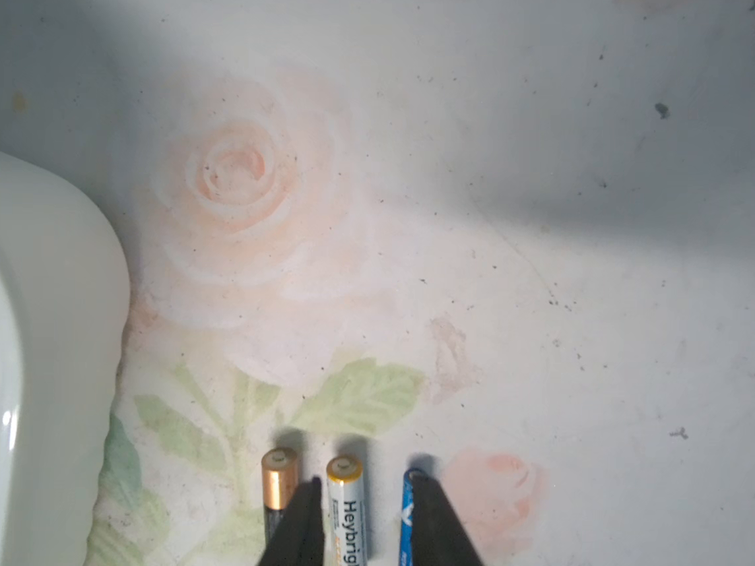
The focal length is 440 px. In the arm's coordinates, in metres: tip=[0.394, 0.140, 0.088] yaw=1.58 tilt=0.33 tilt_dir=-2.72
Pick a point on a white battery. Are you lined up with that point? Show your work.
White battery: at (347, 514)
Spot straight below the gripper: (382, 349)
Gap right in the image ≈ -0.012 m
Gap up in the image ≈ -0.058 m
Image right, in the arm's axes = (cos(yaw), sin(yaw)) = (cos(1.58), sin(1.58)) = (-0.009, 1.000)
Image up, in the arm's axes = (-sin(yaw), cos(yaw)) = (-1.000, -0.009)
Move = gap right × image right + gap up × image up = -0.012 × (-0.009, 1.000) + (-0.058) × (-1.000, -0.009) = (0.058, -0.011) m
New position = tip + move = (0.394, 0.140) + (0.058, -0.011) = (0.452, 0.129) m
Distance to move = √(0.058² + (-0.011)²) = 0.059 m
Lined up (within 0.02 m)? 0.059 ≥ 0.02, so no
